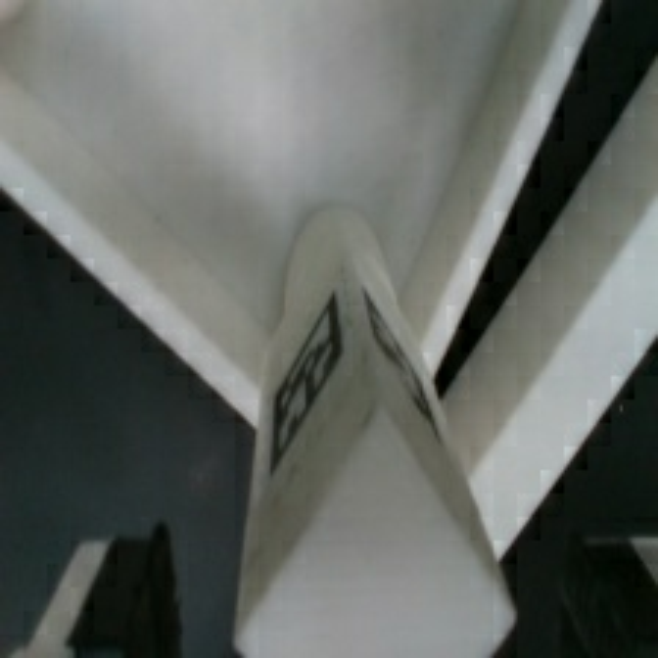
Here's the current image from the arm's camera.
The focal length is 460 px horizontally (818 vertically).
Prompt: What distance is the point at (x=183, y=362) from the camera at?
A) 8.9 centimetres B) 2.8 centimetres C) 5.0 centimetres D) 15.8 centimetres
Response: D)

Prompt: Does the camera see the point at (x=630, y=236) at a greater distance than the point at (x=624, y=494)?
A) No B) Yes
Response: A)

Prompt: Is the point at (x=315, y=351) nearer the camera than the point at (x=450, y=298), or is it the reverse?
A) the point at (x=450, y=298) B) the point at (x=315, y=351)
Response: B)

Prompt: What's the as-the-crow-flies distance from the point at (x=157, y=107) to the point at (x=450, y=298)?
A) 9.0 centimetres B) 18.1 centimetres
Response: A)

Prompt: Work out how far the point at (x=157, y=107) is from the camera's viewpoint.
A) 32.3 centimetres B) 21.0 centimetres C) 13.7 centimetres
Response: C)

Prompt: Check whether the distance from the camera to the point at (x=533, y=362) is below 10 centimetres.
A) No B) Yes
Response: A)

